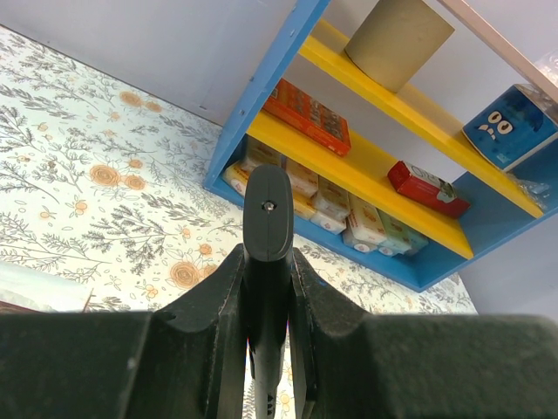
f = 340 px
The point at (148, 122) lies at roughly 23in from the camera.
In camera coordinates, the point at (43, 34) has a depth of 23in.
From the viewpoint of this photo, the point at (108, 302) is 15in away.
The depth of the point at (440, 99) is 28in.
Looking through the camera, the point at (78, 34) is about 23in away.
